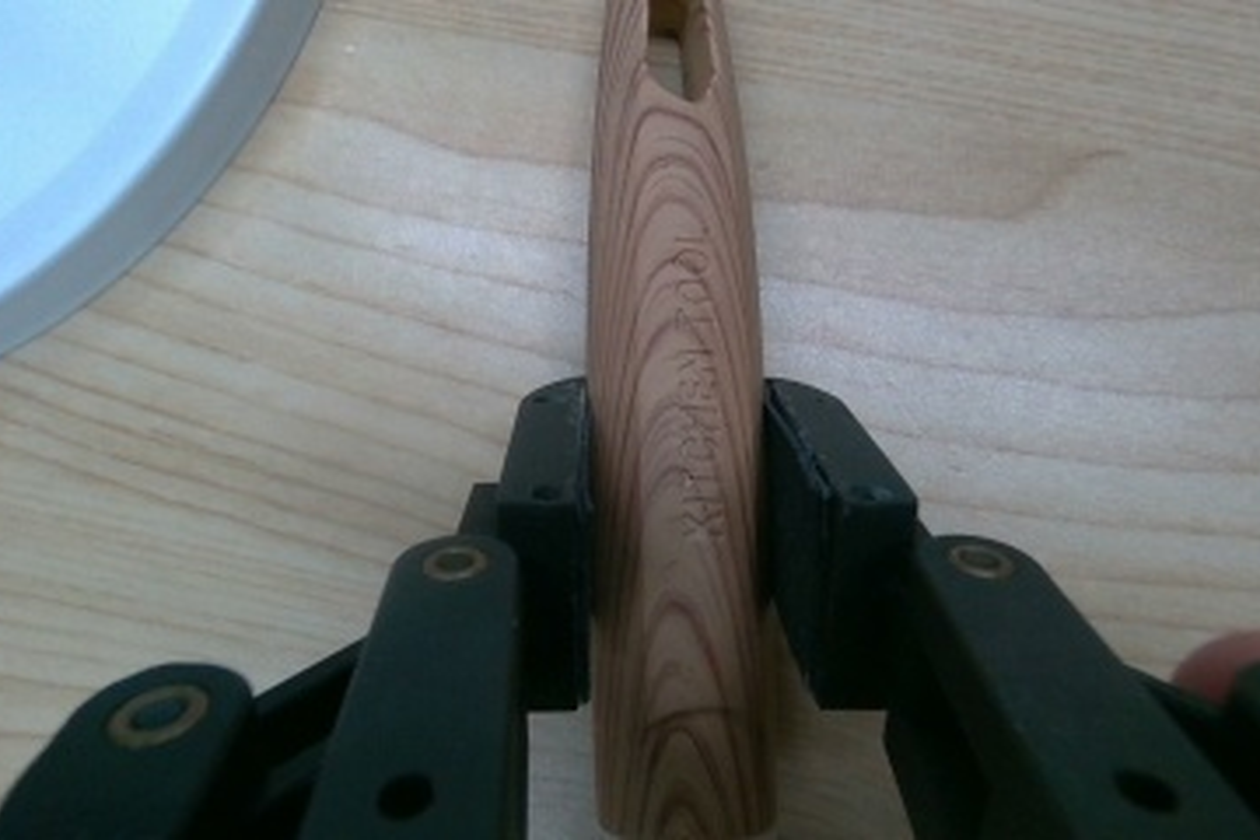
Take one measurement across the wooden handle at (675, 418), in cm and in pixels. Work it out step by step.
True size ≈ 1.9 cm
Endpoints: (596, 420), (757, 416)
Size in pixels = √((757 − 596)² + (420 − 416)²) = 161 px
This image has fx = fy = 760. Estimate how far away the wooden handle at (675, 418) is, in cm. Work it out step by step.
Depth = focal length × true size ÷ size in pixels = 760 × 1.9 ÷ 161 = 9.0 cm
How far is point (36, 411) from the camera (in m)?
0.123
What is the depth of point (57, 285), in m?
0.118
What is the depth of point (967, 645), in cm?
6.1
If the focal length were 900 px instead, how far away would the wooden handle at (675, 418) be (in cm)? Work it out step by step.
Depth = focal length × true size ÷ size in pixels = 900 × 1.9 ÷ 161 = 10.6 cm
